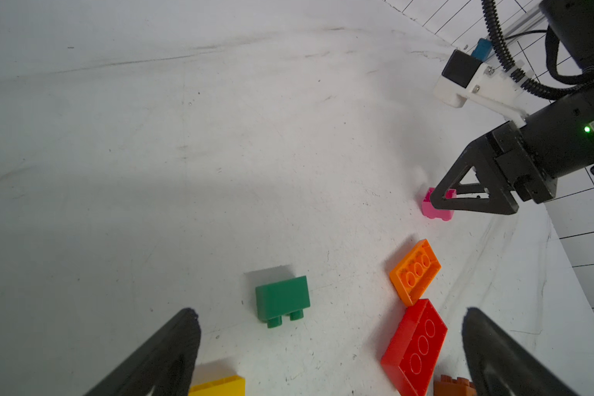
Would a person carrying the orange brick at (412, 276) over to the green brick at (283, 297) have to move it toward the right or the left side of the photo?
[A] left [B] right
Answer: A
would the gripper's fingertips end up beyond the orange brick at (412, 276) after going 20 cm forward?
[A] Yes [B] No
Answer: A
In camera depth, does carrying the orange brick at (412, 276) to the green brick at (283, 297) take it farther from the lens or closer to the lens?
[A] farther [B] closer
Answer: B
